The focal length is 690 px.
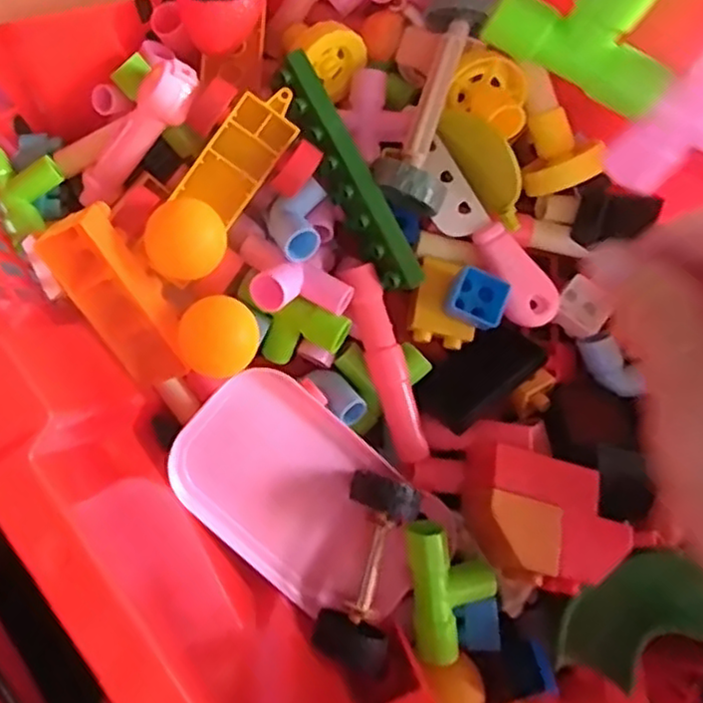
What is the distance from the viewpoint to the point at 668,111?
0.755 ft

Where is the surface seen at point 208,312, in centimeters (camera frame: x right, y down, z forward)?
(-6.6, -1.8, 30.8)

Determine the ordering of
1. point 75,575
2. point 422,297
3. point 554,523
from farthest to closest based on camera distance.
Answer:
point 422,297 → point 554,523 → point 75,575

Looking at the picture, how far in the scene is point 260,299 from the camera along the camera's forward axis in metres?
0.315

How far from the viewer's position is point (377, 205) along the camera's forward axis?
1.091ft

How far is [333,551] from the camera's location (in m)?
0.350

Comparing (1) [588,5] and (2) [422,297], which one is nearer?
(1) [588,5]

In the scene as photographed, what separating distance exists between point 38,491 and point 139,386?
0.123m

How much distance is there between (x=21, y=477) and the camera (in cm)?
20.0

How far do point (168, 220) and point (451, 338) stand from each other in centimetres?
16.0

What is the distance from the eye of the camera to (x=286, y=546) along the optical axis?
0.342 metres

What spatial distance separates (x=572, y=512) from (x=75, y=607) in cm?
21.9

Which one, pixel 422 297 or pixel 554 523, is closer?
pixel 554 523

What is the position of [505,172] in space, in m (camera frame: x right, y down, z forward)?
(0.074, -0.091, 0.352)

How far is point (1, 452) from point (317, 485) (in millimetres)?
169

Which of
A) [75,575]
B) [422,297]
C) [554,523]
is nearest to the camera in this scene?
[75,575]

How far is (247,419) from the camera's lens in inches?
12.84

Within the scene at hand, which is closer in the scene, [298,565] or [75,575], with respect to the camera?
[75,575]

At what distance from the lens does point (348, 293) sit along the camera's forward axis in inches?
13.02

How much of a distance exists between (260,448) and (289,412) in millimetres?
22

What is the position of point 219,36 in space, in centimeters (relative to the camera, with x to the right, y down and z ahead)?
(-6.4, -15.3, 30.8)

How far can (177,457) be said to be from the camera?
318 millimetres

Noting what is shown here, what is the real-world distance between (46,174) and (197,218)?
0.298ft
